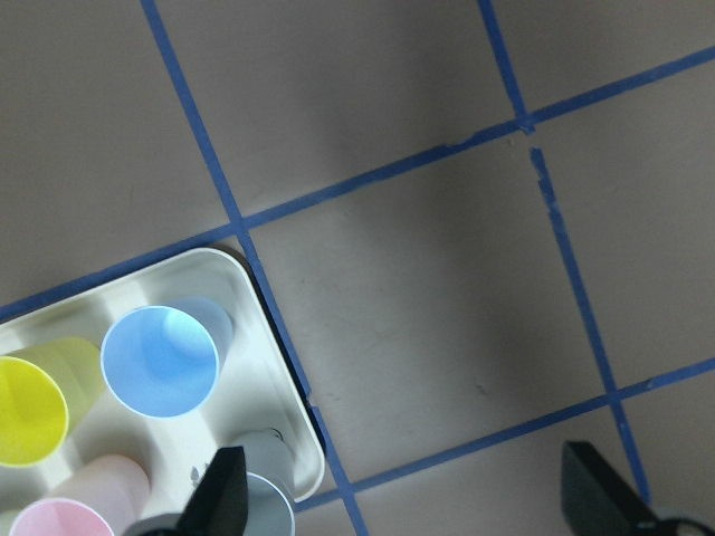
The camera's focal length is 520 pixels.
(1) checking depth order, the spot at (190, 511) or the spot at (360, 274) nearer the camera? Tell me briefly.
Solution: The spot at (190, 511) is the nearer one.
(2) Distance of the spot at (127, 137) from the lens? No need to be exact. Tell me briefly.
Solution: Somewhere near 40 centimeters.
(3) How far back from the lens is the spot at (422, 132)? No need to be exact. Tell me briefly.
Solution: Close to 40 centimeters.
